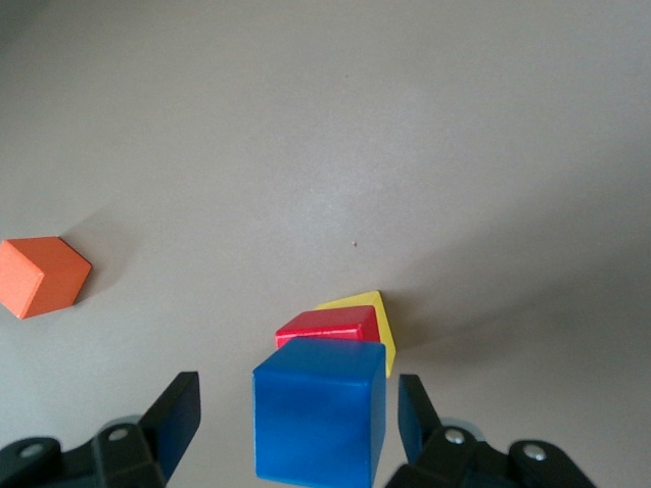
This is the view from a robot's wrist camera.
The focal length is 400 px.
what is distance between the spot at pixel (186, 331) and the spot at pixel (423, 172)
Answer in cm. 24 centimetres
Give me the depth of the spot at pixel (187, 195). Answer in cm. 33 centimetres
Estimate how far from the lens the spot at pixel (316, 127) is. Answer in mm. 297 millimetres
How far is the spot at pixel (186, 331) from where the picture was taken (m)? 0.34 metres
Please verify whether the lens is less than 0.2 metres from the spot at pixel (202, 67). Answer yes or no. No
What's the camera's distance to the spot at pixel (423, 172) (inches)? 11 inches
